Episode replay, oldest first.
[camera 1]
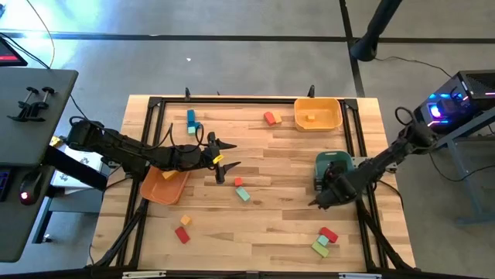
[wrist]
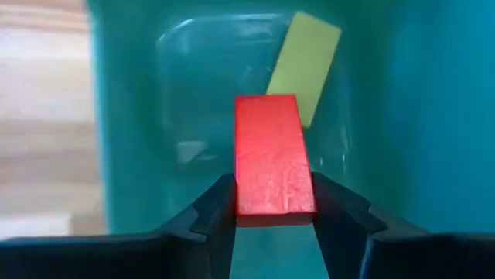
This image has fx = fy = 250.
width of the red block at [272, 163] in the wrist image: 3.0 cm
